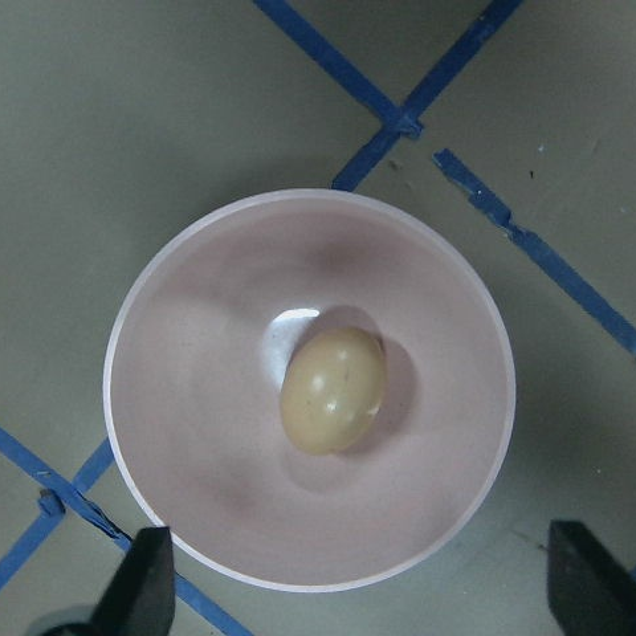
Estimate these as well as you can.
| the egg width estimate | 43mm |
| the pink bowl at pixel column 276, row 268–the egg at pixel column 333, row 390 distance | 59mm |
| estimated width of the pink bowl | 149mm |
